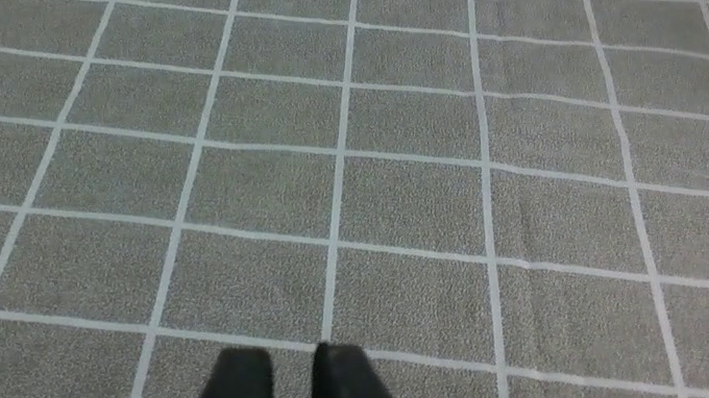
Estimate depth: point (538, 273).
28.7 cm
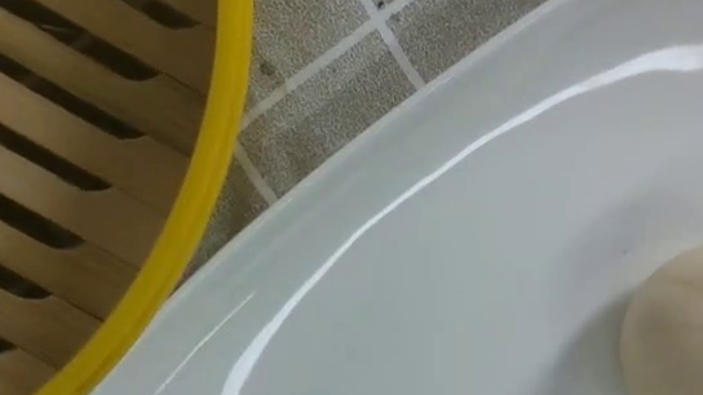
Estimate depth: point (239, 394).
28.0 cm
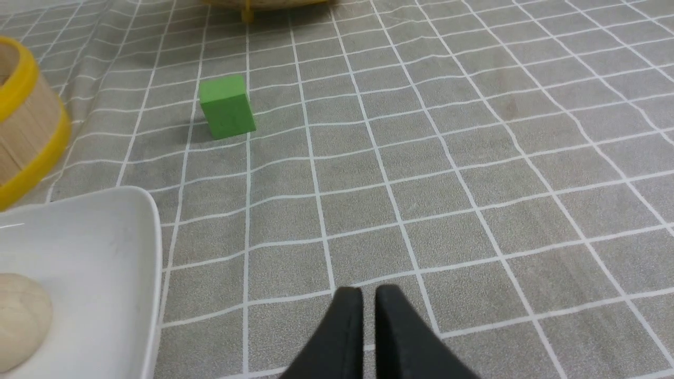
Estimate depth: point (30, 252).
30.5 cm
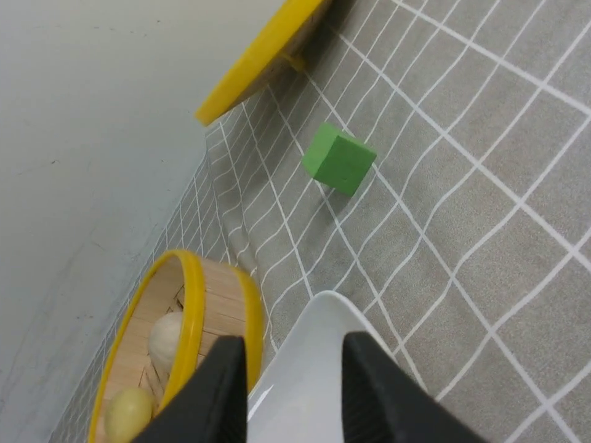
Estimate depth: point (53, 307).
90.2 cm
